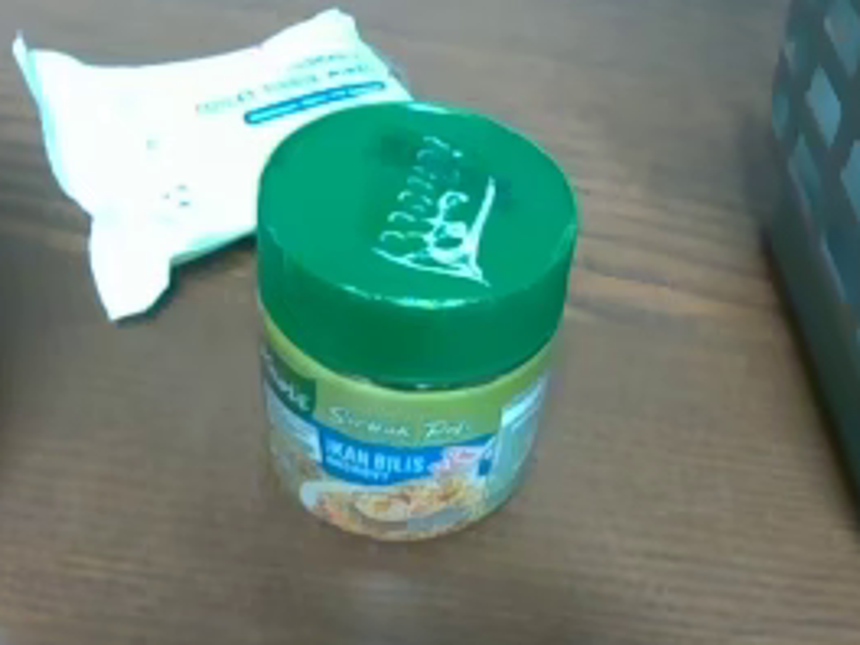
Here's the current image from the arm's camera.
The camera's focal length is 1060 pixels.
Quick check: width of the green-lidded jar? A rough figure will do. approximately 6 cm
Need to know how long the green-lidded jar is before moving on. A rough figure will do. approximately 10 cm
